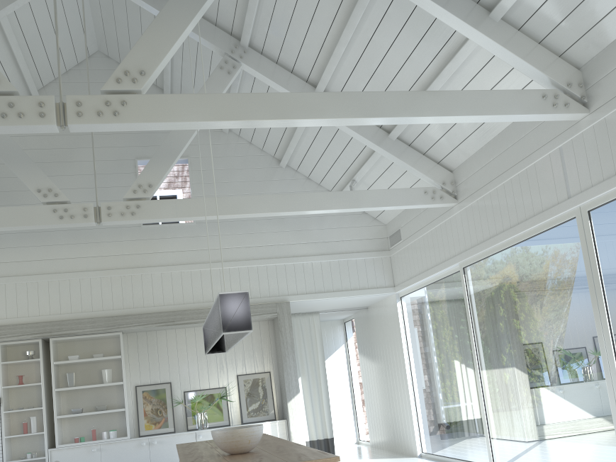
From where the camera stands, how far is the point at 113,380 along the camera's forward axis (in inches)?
338

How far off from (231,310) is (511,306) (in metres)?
3.45

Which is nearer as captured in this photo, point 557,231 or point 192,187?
point 557,231

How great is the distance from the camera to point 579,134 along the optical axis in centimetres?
531

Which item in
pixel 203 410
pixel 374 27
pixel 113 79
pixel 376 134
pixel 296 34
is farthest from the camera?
pixel 203 410

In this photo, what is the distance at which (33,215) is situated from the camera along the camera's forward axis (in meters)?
6.26

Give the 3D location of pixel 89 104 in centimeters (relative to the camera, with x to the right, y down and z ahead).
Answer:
(-147, -85, 429)

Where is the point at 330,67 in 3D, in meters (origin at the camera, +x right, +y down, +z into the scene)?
(0.23, -1.70, 6.79)

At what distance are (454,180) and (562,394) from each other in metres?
2.81

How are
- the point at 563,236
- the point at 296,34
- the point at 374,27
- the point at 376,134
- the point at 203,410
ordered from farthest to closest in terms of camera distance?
the point at 203,410
the point at 376,134
the point at 296,34
the point at 374,27
the point at 563,236

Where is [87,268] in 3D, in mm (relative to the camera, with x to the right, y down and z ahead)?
(-3012, 517, 8457)

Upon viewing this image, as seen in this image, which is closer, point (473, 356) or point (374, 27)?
point (374, 27)

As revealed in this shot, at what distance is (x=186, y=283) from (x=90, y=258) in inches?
53.0

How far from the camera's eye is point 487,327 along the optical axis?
22.5 ft

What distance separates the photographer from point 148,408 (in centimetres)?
843

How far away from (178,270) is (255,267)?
110 centimetres

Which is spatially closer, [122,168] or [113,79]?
[113,79]

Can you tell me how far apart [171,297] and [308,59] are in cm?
372

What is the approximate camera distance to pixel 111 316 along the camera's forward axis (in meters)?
8.34

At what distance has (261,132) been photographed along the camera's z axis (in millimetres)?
9011

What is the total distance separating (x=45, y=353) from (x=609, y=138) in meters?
7.19

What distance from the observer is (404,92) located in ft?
15.9

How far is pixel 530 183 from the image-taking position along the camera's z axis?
598 cm
